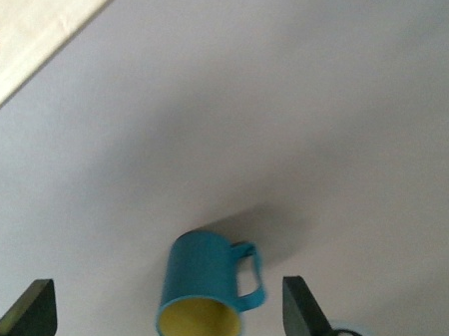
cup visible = Y
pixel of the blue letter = not in this picture
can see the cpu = N
